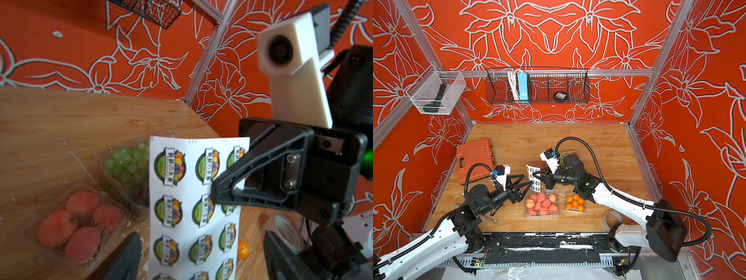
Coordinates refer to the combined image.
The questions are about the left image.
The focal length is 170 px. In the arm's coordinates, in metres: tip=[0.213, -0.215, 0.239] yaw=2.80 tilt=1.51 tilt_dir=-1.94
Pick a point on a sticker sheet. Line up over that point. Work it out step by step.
Sticker sheet: pixel (180, 208)
Going straight down, the gripper lands at: (171, 277)
Gap right in the picture ≈ -0.013 m (measured parallel to the ground, though from here the point appears right of the landing spot)
Gap up in the picture ≈ 0.021 m
Picture right, in the arm's axes = (cos(yaw), sin(yaw)) = (cos(2.80), sin(2.80)) = (-0.942, 0.335)
Picture up, in the arm's axes = (-sin(yaw), cos(yaw)) = (-0.335, -0.942)
Move = gap right × picture right + gap up × picture up = -0.013 × (-0.942, 0.335) + 0.021 × (-0.335, -0.942) = (0.005, -0.024) m
Goal = tip + move = (0.213, -0.215) + (0.005, -0.024) = (0.218, -0.239) m
Distance to move = √(0.005² + (-0.024)²) = 0.025 m
Already lined up (within 0.02 m)? 0.025 ≥ 0.02, so no
